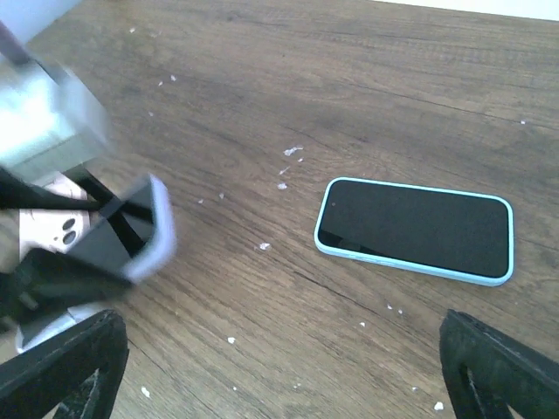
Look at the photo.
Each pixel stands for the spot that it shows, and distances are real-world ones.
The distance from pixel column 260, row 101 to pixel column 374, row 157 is 16.1 centimeters.
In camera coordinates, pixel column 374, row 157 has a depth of 33.9 centimeters.
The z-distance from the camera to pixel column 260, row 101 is 41.6 centimeters.
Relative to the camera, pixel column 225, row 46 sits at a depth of 49.3 centimeters.
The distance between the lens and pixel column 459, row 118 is 34.2 centimeters.
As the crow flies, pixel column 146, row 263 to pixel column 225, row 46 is 39.1 centimeters.
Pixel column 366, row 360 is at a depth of 24.7 centimeters.
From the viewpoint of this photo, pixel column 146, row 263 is 21.1 centimeters away.
